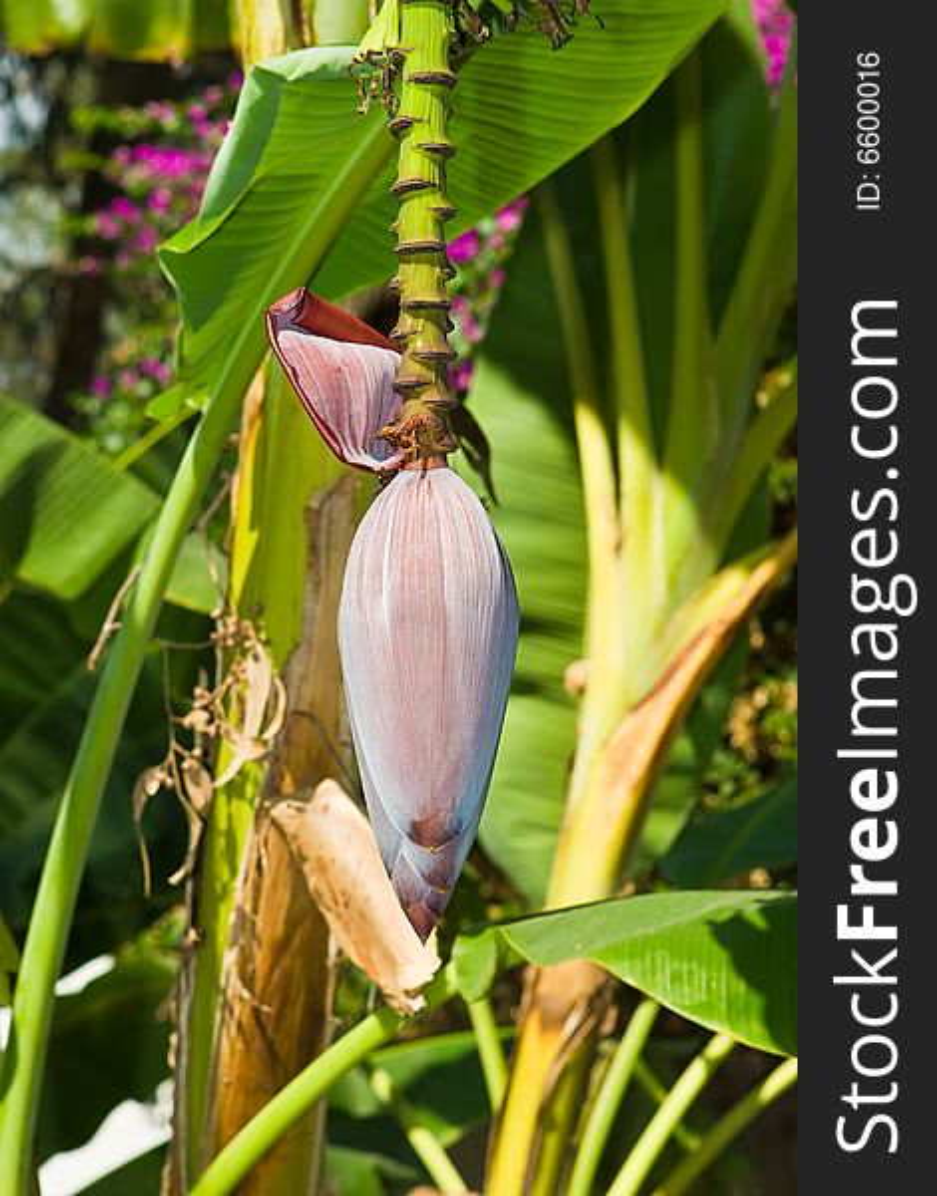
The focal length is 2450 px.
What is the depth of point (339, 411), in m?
0.839
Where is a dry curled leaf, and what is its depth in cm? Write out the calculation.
Location: (357, 894)
Edges: (306, 802), (419, 1007)
Size in the image = √((419 - 306)² + (1007 - 802)²) = 234 px
Actual size ≈ 13.5 cm
Depth = focal length × actual size / size in the image = 2450 × 13.5 / 234 = 141.3 cm
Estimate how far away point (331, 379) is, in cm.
83.9
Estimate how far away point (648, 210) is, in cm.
199.7
